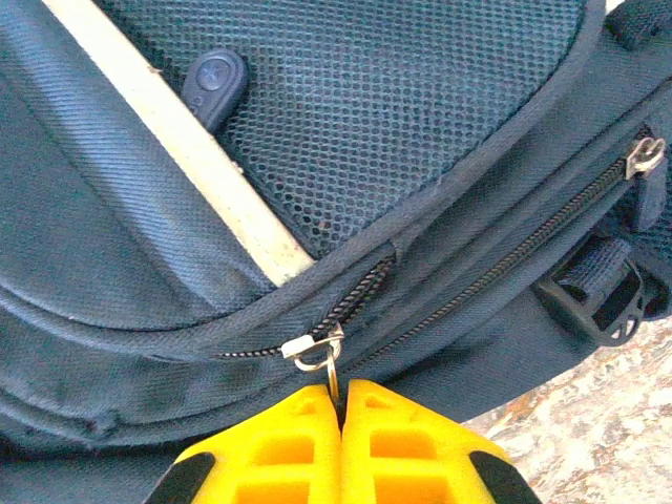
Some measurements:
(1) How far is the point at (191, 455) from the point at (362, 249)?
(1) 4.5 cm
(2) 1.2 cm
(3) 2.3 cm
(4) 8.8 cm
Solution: 1
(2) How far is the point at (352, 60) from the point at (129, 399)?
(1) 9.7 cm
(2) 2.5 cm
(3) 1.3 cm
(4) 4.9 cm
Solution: 1
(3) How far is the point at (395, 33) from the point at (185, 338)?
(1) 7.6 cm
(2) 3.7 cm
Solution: 1
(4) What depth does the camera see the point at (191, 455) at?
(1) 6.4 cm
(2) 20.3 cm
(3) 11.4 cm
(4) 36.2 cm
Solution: 1
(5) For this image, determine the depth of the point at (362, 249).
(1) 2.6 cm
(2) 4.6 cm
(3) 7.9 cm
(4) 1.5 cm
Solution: 3
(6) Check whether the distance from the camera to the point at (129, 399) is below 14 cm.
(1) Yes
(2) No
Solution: 1
